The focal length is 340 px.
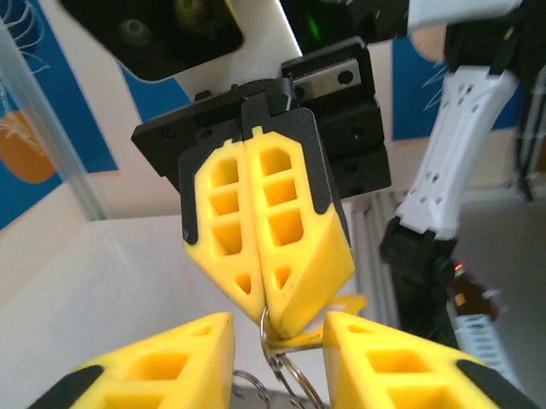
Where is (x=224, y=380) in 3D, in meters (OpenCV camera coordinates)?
(-0.012, 0.042, 0.080)

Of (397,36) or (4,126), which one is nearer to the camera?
(397,36)

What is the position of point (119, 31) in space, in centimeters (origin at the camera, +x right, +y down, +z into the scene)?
(-4.6, -5.1, 9.9)

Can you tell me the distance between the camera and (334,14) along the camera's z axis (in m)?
0.198

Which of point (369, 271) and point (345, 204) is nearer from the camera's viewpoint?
point (369, 271)

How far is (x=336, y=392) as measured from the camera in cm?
7.7

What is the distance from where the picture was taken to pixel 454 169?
0.378m

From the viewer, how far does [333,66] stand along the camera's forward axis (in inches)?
5.16

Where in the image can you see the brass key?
[301,348]

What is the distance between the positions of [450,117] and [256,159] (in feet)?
1.144

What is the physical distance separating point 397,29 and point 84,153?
32.66 inches

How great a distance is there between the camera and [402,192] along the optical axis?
752mm

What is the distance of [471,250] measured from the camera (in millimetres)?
570

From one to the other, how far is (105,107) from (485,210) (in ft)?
2.731

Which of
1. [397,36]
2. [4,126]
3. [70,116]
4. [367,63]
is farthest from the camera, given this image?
[70,116]

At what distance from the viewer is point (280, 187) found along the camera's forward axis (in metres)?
0.108

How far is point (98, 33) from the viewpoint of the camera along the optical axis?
98 millimetres

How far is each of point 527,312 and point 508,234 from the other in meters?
0.169
